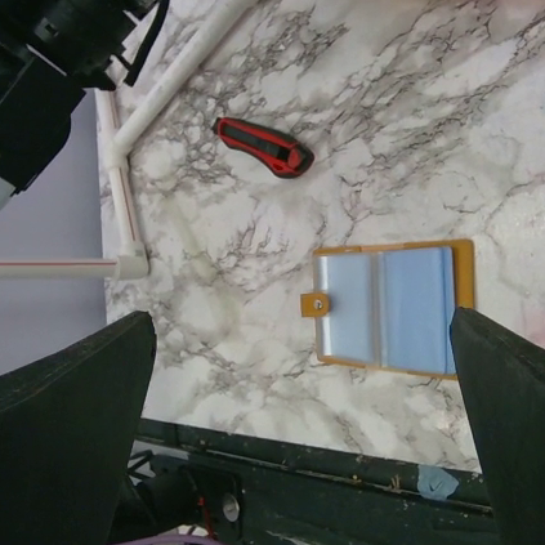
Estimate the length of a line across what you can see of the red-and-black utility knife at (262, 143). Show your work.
Actual span ≈ 3.3 cm
Endpoints: (255, 156), (272, 129)
Apparent span = √((272 − 255)² + (156 − 129)²) = 32 px
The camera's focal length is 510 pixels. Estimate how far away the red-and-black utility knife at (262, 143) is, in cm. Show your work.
Depth = focal length × actual span ÷ apparent span = 510 × 3.3 ÷ 32 = 52.6 cm
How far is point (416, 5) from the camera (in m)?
0.404
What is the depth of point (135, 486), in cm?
57.1
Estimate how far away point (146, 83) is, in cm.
72.2
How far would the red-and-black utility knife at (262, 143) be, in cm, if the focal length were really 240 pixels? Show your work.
Depth = focal length × actual span ÷ apparent span = 240 × 3.3 ÷ 32 = 24.8 cm
